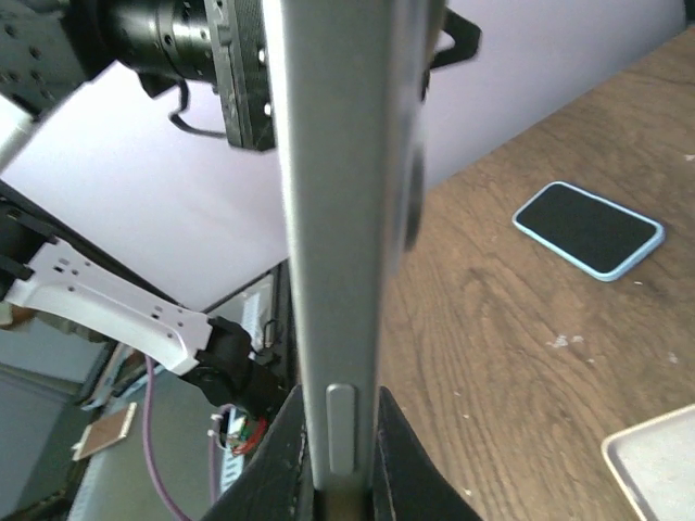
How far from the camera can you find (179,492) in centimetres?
59.5

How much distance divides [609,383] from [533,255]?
0.559 ft

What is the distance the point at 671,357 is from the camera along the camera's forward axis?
34.2cm

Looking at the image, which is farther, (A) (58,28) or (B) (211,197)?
(B) (211,197)

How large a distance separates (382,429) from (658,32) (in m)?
0.81

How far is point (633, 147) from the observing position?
1.626 feet

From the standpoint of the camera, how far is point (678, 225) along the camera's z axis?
0.41m

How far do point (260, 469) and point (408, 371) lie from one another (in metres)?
0.45

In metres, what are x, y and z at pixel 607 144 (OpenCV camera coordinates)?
(0.327, -0.144, 0.523)

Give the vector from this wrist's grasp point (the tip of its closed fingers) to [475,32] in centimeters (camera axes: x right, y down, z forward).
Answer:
(6.9, -15.8, 13.2)

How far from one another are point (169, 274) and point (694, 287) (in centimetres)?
80.9

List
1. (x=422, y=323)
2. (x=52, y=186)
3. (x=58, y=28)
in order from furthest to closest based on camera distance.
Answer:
(x=52, y=186) → (x=422, y=323) → (x=58, y=28)

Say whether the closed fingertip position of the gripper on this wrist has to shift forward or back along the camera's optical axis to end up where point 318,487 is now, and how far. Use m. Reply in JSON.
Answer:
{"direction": "back", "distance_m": 0.028}

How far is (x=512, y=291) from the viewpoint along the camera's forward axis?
0.47 m

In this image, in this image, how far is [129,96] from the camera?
0.62m

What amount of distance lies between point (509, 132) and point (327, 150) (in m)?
0.76

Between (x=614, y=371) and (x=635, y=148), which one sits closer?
(x=614, y=371)

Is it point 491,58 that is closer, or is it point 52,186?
point 491,58

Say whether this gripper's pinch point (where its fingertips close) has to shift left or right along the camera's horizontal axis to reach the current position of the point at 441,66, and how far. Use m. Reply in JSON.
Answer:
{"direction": "right", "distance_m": 0.053}

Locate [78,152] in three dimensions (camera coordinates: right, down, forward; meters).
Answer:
(-0.423, -0.171, 0.666)

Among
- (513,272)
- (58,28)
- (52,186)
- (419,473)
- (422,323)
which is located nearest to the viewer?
(419,473)

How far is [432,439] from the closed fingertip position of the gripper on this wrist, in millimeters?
367

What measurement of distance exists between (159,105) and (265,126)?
1.772 ft

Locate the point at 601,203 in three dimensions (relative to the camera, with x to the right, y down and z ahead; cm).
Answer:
(27.8, -6.2, 45.8)

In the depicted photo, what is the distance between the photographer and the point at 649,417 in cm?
32.6

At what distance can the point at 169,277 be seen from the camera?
0.85m

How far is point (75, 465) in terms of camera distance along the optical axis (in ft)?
2.67
